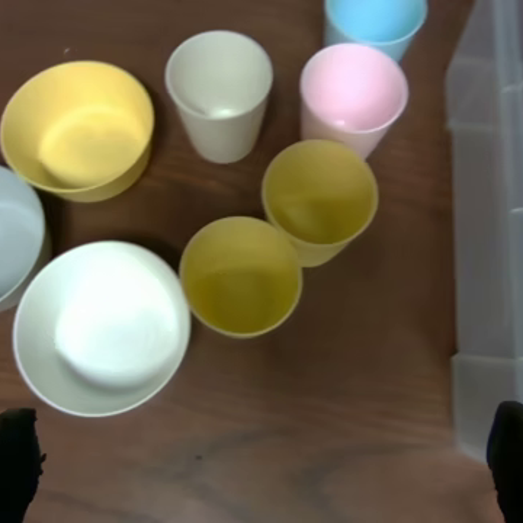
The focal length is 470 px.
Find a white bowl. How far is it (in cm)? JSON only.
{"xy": [100, 329], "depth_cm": 36.4}
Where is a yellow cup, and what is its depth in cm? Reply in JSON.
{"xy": [79, 115], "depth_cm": 42.0}
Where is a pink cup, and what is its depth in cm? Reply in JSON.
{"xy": [353, 82], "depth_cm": 36.9}
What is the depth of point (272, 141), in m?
0.417
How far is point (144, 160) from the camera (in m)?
0.385
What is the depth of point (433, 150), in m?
0.417
